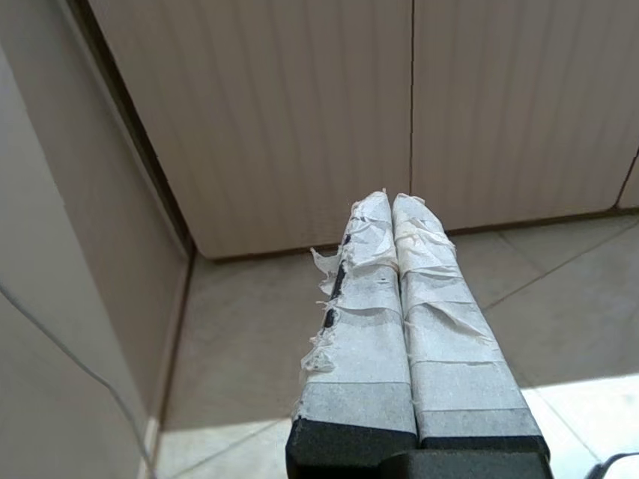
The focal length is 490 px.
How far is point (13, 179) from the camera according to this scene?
1.680ft

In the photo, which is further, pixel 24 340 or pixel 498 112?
pixel 498 112

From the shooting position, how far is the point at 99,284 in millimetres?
661

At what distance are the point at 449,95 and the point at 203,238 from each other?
522mm

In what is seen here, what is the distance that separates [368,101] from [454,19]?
0.551 feet

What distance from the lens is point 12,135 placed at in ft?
1.697

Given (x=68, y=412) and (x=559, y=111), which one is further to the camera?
(x=559, y=111)

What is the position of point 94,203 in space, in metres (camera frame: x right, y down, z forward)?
(-0.303, -0.049, 0.674)

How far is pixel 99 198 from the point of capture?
27.17 inches

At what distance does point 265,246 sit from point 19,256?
50.2 cm

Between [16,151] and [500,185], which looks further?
[500,185]

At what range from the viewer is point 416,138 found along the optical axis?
2.633 ft

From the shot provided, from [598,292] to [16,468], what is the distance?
2.976 feet

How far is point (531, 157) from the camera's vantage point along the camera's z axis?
0.839 m

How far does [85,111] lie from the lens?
2.235 feet

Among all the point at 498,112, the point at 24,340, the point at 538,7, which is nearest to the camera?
the point at 24,340

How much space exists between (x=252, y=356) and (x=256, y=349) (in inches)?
0.63

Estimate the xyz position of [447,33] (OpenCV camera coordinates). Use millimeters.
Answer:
(182, -293, 675)

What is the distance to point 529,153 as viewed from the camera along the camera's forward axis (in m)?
0.834

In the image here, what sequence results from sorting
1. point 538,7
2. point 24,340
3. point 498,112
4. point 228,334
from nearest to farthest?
point 24,340
point 538,7
point 498,112
point 228,334

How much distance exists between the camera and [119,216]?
29.42 inches

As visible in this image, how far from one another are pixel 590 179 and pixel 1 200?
917mm

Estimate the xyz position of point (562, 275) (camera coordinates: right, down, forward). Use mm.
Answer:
(469, 68, 905)
